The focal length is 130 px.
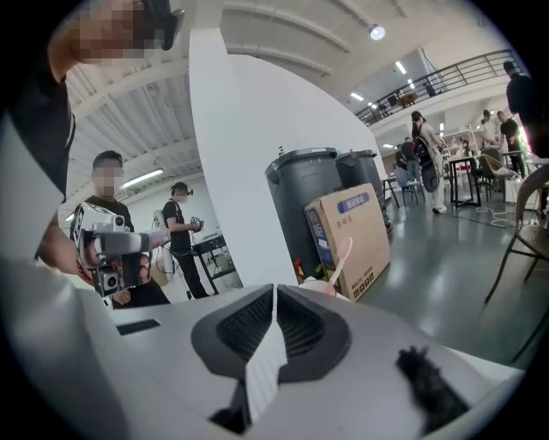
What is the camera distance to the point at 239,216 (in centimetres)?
49.2

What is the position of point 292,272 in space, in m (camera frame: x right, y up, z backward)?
(0.083, -0.258, -0.600)

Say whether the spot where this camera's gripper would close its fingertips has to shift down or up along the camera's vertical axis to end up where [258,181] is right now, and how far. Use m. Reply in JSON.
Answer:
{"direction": "up", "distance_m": 0.210}

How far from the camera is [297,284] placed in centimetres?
61.7

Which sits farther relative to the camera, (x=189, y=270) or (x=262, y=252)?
(x=189, y=270)

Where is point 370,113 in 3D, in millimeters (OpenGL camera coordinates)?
(3786, 4284, -3614)

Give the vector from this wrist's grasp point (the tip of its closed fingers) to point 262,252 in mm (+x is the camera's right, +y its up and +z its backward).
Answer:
(-47, -83, -426)

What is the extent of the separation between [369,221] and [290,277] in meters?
0.676

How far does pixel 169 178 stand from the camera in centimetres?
311.5

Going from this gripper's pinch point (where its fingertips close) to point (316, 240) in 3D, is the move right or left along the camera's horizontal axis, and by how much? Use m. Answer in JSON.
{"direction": "right", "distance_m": 0.256}

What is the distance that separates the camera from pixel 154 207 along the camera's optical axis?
9.952 feet

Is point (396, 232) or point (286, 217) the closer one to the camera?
point (286, 217)

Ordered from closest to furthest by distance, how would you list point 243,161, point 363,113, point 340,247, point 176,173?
1. point 243,161
2. point 340,247
3. point 176,173
4. point 363,113

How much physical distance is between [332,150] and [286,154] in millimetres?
358

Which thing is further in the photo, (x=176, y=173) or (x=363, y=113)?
(x=363, y=113)

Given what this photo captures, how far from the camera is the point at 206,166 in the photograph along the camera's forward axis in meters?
0.437

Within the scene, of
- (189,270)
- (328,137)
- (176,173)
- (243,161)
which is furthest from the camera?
(176,173)

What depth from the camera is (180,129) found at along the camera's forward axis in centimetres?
175.1

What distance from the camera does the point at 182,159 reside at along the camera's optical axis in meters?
2.638

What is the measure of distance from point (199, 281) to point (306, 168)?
5.909 feet

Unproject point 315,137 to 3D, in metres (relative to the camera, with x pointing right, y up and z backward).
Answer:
(0.547, 1.147, -1.581)

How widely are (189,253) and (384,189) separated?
3.921 metres

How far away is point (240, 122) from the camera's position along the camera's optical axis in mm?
483

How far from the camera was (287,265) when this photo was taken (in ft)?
1.920

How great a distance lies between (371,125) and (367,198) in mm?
5556

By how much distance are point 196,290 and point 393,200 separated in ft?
15.035

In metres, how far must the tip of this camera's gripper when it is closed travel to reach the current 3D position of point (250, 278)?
0.459
